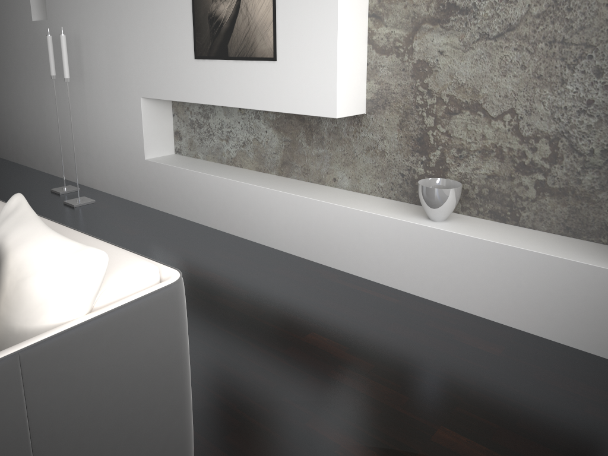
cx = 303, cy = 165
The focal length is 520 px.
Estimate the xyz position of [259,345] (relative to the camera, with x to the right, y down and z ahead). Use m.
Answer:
(-0.19, 0.77, 2.25)

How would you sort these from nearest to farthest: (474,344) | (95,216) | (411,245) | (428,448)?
(428,448), (474,344), (411,245), (95,216)

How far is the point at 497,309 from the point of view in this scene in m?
2.42

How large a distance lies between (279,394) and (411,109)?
63.5 inches

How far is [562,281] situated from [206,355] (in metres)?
1.53

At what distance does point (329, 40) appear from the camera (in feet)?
9.09

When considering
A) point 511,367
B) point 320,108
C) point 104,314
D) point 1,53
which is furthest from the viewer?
point 1,53

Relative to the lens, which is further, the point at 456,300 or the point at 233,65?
the point at 233,65

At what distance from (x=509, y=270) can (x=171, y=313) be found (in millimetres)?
1619

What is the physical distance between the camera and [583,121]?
7.57 feet

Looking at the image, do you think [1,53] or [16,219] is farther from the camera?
[1,53]

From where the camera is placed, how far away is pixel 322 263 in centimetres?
308

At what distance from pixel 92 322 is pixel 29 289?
164 mm

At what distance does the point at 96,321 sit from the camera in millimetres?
1176

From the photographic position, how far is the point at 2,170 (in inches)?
213

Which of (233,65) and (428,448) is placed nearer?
(428,448)

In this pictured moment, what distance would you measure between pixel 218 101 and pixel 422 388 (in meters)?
2.17

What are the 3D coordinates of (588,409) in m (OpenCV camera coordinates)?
(1.00, 0.86, 1.85)

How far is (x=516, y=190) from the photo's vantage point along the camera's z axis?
2549mm

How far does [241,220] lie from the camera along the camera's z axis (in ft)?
11.4

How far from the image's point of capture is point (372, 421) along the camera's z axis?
1.79m

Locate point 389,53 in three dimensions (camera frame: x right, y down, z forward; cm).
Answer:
(47, -61, 287)

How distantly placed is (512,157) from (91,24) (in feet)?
11.3
